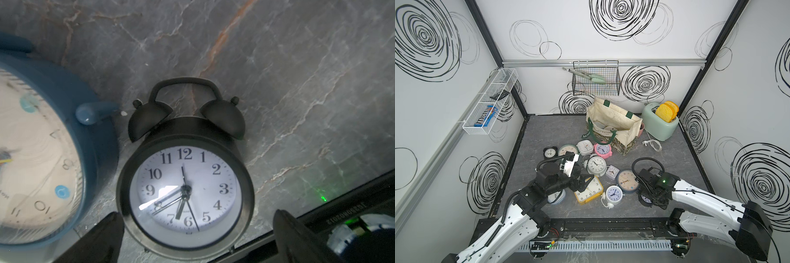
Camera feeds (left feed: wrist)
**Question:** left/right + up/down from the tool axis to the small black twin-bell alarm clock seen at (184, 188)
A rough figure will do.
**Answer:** left: 10 mm, up: 9 mm

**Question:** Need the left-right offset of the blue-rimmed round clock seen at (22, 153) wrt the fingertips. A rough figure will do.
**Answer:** left: 116 mm

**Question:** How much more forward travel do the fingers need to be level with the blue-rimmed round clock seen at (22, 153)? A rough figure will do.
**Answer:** 23 mm

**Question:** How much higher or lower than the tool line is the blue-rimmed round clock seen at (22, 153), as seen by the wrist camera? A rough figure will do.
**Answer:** up: 27 mm

